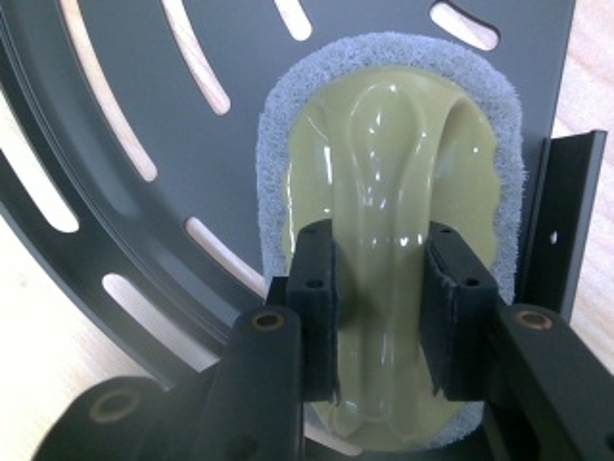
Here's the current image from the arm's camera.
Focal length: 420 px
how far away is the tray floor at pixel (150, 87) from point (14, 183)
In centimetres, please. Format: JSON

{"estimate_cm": 5.8}

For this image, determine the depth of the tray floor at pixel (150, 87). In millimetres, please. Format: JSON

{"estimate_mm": 166}

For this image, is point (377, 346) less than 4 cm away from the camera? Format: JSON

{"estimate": false}

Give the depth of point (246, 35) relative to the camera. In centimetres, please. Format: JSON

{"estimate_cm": 15.5}

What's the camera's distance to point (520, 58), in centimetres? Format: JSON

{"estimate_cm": 13.7}

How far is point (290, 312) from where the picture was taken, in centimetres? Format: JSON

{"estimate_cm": 7.5}

